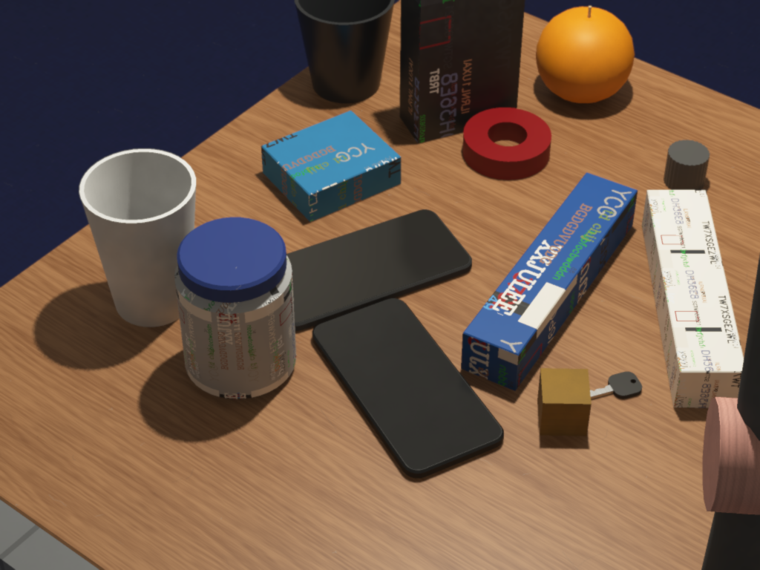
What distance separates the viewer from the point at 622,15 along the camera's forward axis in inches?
114.58

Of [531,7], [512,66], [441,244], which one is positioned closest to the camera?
[441,244]

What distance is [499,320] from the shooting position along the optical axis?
1.090m

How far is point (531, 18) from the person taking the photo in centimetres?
142.6

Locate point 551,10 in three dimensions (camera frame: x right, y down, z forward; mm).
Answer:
(317, -510, 2923)

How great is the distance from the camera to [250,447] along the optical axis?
41.51 inches

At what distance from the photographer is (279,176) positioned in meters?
1.238

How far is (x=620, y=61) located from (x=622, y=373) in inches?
12.27

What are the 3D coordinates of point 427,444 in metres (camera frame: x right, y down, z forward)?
(0.032, 0.106, 1.045)

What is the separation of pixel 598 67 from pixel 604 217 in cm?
17.1

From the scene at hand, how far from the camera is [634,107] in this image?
1.329m

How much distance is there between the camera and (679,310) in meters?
1.098

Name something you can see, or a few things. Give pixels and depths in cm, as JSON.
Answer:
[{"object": "phone", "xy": [407, 388], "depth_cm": 108.2}, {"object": "jar", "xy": [236, 307], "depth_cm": 102.3}]

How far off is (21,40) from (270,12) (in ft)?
1.494

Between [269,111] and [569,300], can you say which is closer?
[569,300]

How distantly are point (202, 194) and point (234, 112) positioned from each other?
1469mm

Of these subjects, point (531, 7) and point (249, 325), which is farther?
point (531, 7)

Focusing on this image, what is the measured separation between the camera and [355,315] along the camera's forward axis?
1.135m
